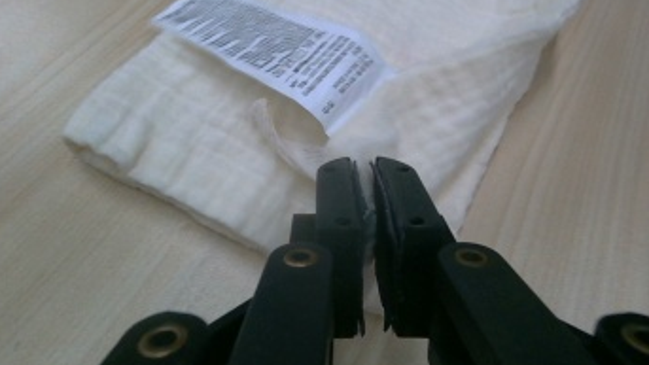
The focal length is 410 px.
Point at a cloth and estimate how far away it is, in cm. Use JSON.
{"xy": [453, 63], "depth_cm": 14.7}
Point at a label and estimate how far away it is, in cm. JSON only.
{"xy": [271, 46], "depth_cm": 14.8}
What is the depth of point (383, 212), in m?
0.089
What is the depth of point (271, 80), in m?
0.129
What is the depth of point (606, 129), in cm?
16.6
